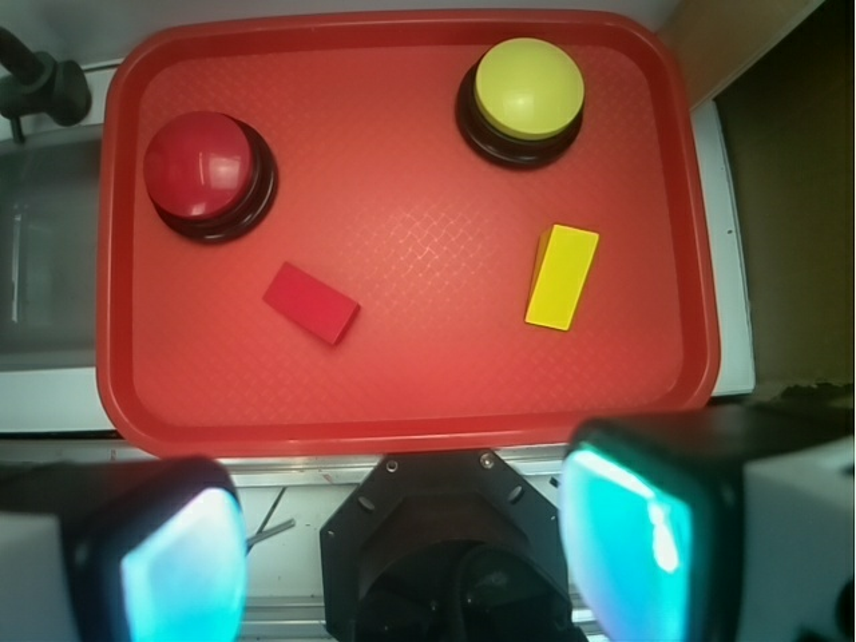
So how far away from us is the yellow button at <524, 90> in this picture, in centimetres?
31 cm

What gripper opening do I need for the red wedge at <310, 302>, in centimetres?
3 cm

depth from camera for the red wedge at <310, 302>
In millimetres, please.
312 mm

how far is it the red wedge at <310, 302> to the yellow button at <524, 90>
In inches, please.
8 in

